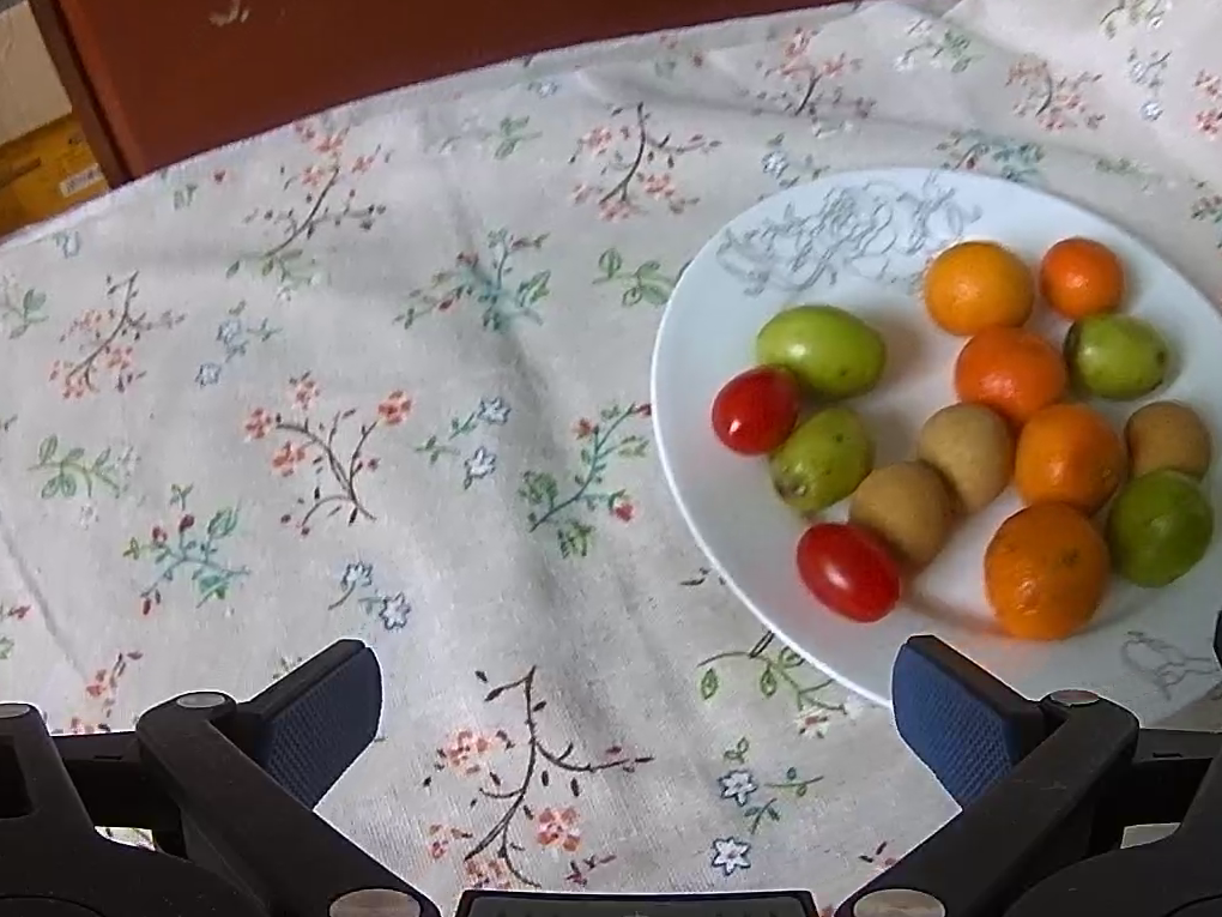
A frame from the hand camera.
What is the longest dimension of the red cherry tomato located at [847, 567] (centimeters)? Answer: Probably 2.7 cm.
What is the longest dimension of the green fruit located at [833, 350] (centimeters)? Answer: Probably 3.4 cm.
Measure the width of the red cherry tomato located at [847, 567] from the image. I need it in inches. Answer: Somewhere near 0.8 in.
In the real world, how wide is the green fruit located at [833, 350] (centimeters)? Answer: Maybe 2.3 cm.
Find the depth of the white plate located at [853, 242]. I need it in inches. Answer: That's 11.3 in.
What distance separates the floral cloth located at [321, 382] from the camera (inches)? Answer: It's roughly 10.6 in from the lens.
